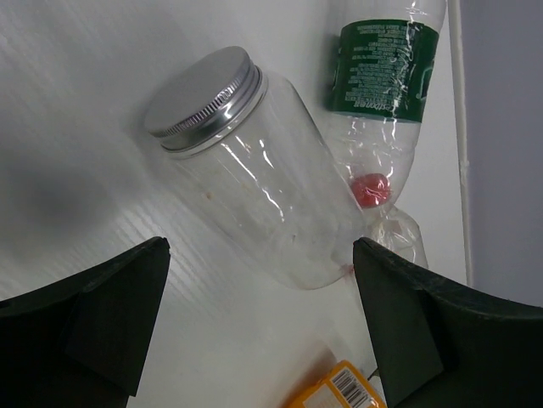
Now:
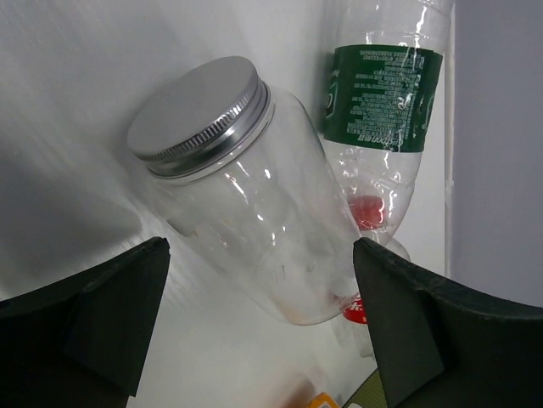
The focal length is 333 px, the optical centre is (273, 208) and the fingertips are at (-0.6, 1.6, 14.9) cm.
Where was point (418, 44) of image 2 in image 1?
[412, 18]
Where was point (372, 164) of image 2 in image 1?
[369, 131]
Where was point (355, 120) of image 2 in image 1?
[352, 88]
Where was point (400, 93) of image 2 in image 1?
[392, 62]
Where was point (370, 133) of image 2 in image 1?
[364, 100]
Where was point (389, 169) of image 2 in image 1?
[386, 135]
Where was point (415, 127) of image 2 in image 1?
[408, 96]
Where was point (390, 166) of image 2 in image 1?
[387, 131]
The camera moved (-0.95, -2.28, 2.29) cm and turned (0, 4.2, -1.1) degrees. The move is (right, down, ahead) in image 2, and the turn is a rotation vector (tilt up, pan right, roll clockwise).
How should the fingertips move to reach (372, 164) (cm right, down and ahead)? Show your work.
Same point in image 1: (369, 131)
Lens distortion: small
Without the rotation = (369, 131) rotated by (0, -4.2, 1.1) degrees = (344, 134)
Disparity in y = 134 - 164 = -30 px
Pixels from centre = 134 - 208 = -74 px
Depth = (focal length * move down - pixels from centre * move ahead) / disparity = (333 * (-2.28) - (-74) * 2.29) / (-30) = (-759.24 - (-169.46)) / (-30) = -589.78 / (-30) = 19.7 cm
Right of the camera = (x - centre x) * depth / focal length = (372 - 273) * 19.7 / 333 = 5.9 cm
Down from the camera = (y - centre y) * depth / focal length = (164 - 208) * 19.7 / 333 = -2.6 cm
Offset = (right, down, depth) - fingertips = (5.9, -2.6, 19.7) - (-0.6, 1.6, 14.9) = (6.5, -4.2, 4.8) cm
Would the fingertips close on that exact spot? no
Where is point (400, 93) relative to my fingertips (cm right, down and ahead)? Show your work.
Same point in image 1: (392, 62)
Lens distortion: small
Without the rotation = (392, 62) rotated by (0, -4.2, 1.1) degrees = (368, 67)
Disparity in x = 368 - 400 = -32 px
Pixels from centre = 368 - 273 = 95 px
Depth = (focal length * move right - pixels from centre * move ahead) / disparity = (333 * (-0.95) - 95 * 2.29) / (-32) = (-316.35 - 217.55) / (-32) = -533.9 / (-32) = 16.7 cm
Right of the camera = (x - centre x) * depth / focal length = (400 - 273) * 16.7 / 333 = 6.4 cm
Down from the camera = (y - centre y) * depth / focal length = (93 - 208) * 16.7 / 333 = -5.8 cm
Offset = (right, down, depth) - fingertips = (6.4, -5.8, 16.7) - (-0.6, 1.6, 14.9) = (7.0, -7.4, 1.8) cm
Would the fingertips close on that exact spot? no
